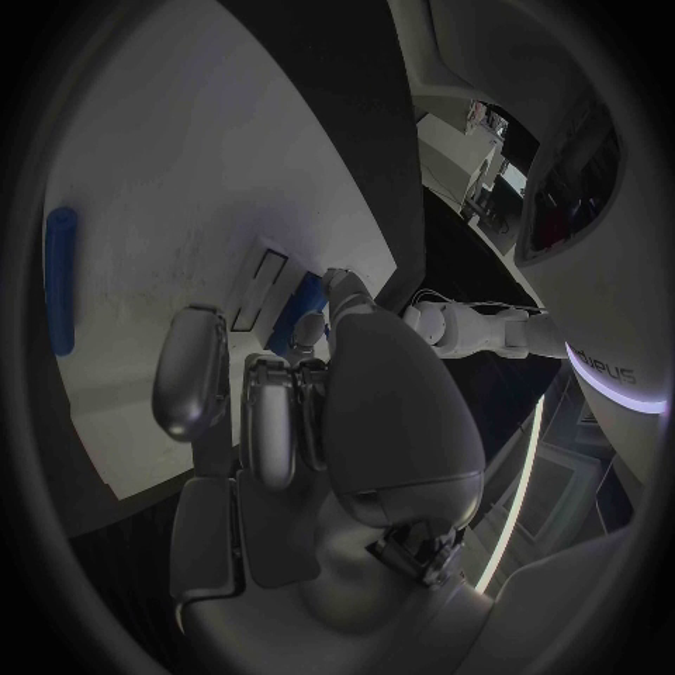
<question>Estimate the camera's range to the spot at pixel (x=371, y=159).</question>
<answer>It's 13.0 cm away.</answer>
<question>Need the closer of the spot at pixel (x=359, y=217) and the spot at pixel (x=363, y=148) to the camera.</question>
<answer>Pretty sure it's the spot at pixel (x=363, y=148).</answer>
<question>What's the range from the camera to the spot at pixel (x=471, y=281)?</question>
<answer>I'd say 101.0 cm.</answer>
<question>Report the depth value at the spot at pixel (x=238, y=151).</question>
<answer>Estimated at 6.7 cm.</answer>
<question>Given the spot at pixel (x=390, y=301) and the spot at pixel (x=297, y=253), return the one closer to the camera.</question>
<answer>The spot at pixel (x=297, y=253), I think.</answer>
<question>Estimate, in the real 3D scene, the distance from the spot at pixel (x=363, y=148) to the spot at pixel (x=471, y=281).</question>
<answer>Roughly 125.7 cm in a straight line.</answer>
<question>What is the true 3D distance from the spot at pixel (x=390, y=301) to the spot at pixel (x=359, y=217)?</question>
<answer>Roughly 31.9 cm in a straight line.</answer>
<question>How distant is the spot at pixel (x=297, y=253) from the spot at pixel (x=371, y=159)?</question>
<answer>~9.0 cm</answer>
